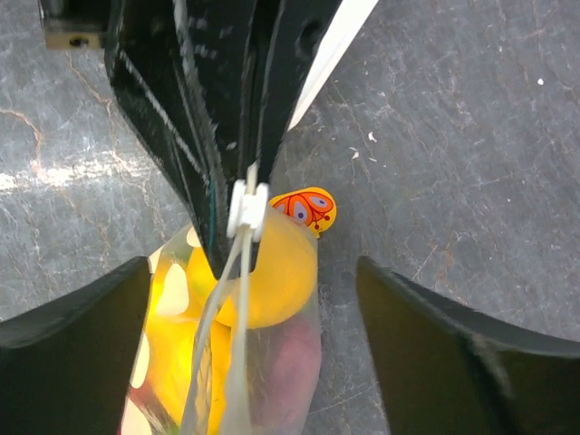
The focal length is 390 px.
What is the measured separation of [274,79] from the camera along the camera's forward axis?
0.330 ft

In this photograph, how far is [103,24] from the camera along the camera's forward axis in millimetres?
118

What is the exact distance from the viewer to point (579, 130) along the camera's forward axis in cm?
43.7

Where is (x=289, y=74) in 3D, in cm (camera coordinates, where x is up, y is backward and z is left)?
(3.7, -10.3, 0.0)

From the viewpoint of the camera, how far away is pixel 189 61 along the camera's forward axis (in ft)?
0.284

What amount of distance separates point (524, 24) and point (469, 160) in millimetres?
170

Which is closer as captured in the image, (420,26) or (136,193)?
(136,193)

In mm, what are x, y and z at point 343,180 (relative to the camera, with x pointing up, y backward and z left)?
(35, -374, -49)

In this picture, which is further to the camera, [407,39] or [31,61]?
[407,39]

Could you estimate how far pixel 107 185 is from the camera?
0.328 m

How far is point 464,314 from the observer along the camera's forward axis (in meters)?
0.095

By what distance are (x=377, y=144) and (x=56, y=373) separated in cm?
35.2

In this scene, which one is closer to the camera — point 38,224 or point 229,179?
point 229,179

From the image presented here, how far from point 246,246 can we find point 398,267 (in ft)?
0.923

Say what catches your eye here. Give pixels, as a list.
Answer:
- zipper strip (243, 340)

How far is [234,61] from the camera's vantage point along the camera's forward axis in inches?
3.61

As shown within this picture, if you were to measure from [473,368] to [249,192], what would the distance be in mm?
70

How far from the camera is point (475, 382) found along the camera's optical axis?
0.238ft
